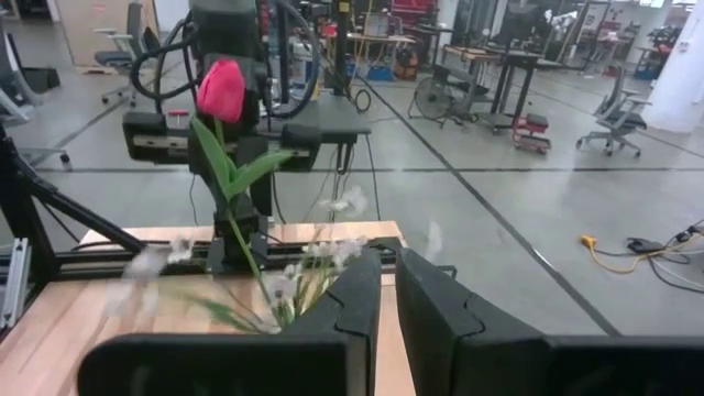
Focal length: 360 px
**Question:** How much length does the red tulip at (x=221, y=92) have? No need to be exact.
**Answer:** I'd guess 2 inches.

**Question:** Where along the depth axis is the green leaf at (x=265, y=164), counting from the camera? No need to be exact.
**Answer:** 13 inches.

